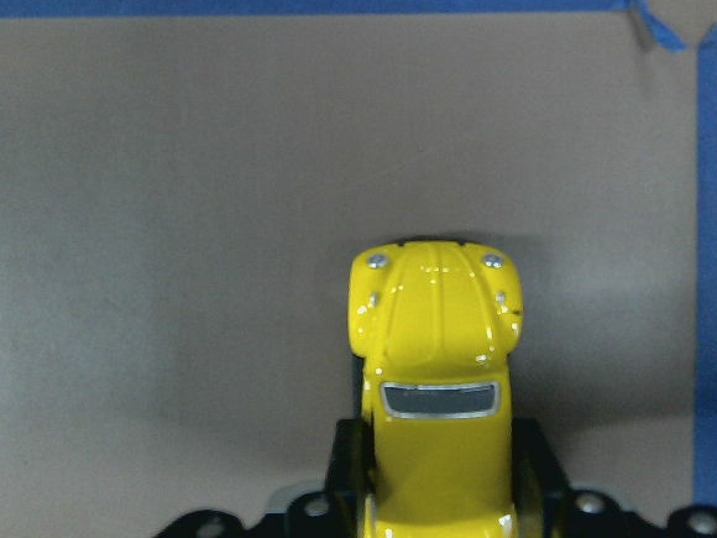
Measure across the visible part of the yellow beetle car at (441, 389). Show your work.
True span ≈ 3.7 cm
Endpoints: (362, 389), (509, 389)
Span in the image = 509 − 362 = 147 px
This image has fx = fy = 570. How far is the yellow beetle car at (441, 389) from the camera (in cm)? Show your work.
Distance = focal length × true span ÷ span in the image = 570 × 3.7 ÷ 147 = 14.3 cm
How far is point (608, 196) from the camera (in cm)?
17.8
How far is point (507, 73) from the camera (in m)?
0.174
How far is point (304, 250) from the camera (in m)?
0.176
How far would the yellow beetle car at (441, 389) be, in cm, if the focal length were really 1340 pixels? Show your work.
Distance = focal length × true span ÷ span in the image = 1340 × 3.7 ÷ 147 = 33.7 cm
